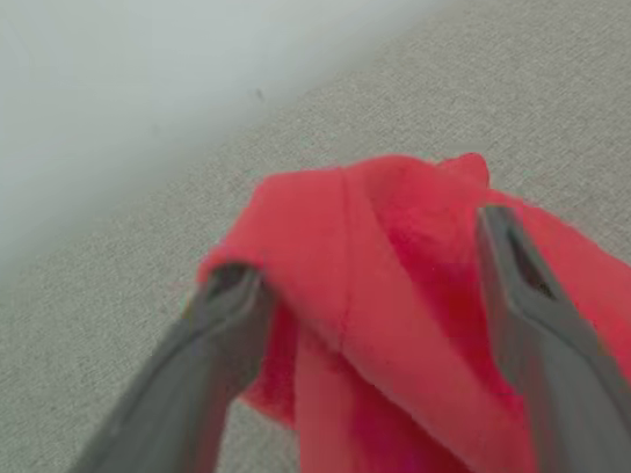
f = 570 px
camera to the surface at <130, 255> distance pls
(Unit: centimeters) Roughly 30.0 cm from the viewpoint.
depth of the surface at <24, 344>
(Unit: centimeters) Somewhere near 28.2 cm.
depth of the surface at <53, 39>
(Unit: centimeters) Around 37.1 cm.
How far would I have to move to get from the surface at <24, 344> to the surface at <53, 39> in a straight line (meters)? They're about 0.203 m apart.
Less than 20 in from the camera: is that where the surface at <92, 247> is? yes
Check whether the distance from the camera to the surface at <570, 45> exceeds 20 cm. yes
